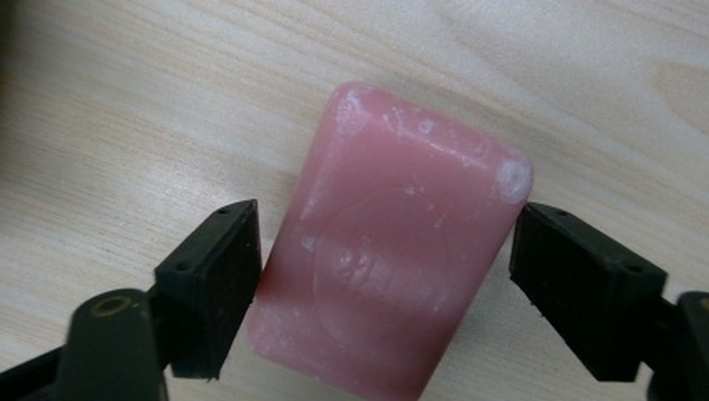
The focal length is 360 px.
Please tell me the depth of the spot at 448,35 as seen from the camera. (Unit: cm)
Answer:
10.2
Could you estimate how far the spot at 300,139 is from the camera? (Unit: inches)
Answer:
4.4
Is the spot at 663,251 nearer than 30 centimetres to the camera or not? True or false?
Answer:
true
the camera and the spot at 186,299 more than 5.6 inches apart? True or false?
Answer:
false
